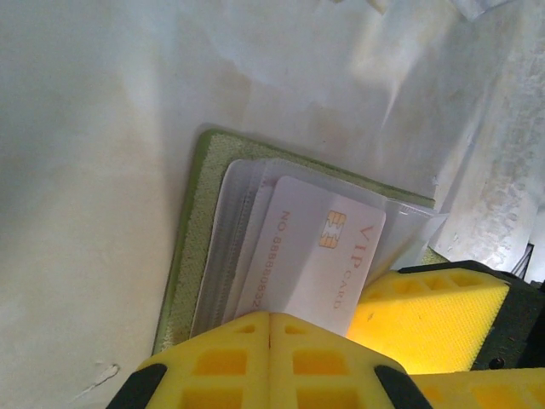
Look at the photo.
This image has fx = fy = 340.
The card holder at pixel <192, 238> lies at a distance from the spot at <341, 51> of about 7 cm.
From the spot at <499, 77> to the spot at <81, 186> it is 26 cm.
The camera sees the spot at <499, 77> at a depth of 22 cm.
